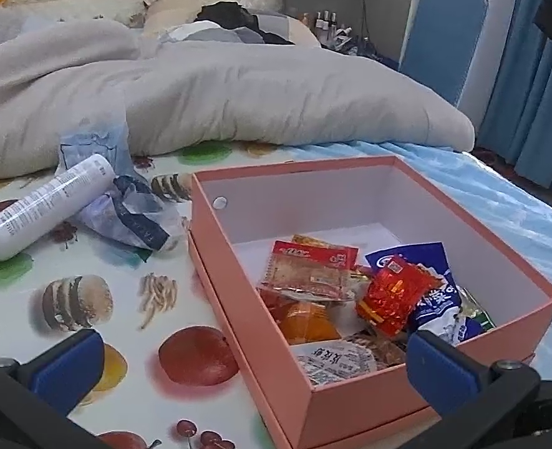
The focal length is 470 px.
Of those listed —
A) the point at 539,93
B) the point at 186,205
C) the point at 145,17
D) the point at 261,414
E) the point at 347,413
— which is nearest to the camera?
the point at 347,413

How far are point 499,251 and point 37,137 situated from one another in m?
0.709

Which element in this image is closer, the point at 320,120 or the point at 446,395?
the point at 446,395

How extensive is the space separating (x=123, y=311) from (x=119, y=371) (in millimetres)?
89

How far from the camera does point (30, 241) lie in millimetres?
555

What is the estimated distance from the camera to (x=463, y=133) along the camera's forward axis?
102.0 cm

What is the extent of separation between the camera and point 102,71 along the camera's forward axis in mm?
825

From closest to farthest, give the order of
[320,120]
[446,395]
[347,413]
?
[446,395] → [347,413] → [320,120]

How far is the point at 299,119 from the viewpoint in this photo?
900 millimetres

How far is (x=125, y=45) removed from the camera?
97.9 centimetres

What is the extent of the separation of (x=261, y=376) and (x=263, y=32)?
4.724 ft

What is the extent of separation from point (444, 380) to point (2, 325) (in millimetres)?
494

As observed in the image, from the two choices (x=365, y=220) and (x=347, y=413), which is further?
(x=365, y=220)

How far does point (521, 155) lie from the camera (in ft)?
7.399

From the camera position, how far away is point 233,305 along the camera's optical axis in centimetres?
45.4

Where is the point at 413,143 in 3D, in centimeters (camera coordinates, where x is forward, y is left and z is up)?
(98.7, -30.3, 17.6)

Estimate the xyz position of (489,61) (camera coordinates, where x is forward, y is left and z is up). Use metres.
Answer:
(2.222, -1.150, 0.870)

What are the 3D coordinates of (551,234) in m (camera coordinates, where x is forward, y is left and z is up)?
(0.770, -0.518, -0.018)

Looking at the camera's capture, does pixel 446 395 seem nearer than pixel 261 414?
Yes

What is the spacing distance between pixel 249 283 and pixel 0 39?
975mm

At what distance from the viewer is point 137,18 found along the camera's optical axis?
1757 mm

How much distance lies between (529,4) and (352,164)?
6.896 ft

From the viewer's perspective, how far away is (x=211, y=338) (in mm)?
496
